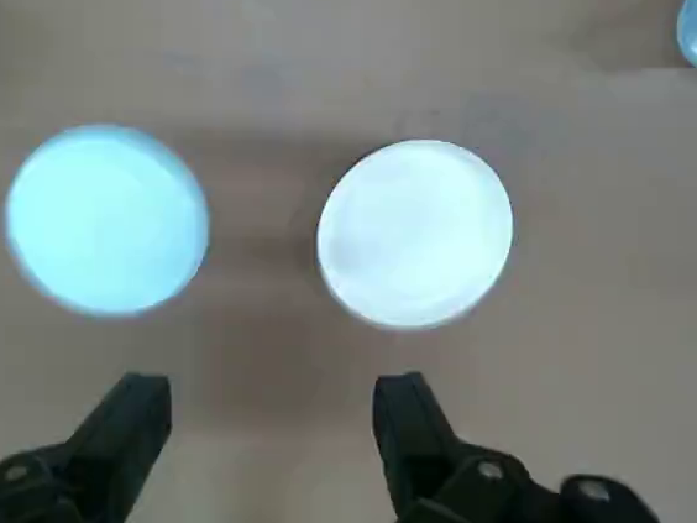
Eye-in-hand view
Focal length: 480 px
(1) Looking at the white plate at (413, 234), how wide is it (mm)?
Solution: 187 mm
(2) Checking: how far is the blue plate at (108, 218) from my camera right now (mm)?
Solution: 414 mm
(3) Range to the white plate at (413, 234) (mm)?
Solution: 462 mm
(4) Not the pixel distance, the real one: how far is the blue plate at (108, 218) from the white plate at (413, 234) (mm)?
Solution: 280 mm
